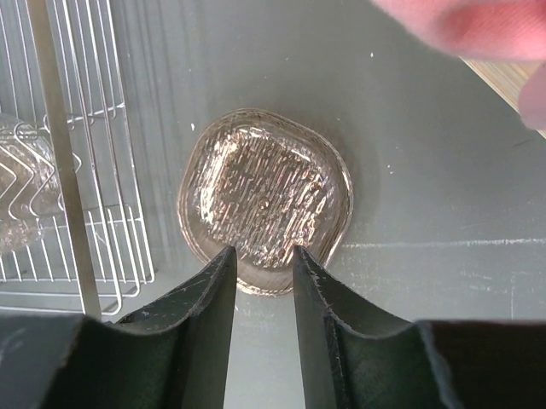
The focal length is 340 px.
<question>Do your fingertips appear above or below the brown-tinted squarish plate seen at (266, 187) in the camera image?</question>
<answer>Below</answer>
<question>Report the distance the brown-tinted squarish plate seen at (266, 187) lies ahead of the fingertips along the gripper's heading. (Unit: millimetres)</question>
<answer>112 mm</answer>
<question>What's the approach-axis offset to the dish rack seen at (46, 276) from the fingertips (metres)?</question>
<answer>0.13 m</answer>
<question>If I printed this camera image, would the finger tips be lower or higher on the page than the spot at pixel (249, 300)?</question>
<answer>Higher</answer>
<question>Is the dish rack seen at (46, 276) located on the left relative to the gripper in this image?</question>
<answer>Yes</answer>
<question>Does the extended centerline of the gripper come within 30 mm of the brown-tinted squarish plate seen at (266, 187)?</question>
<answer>No</answer>
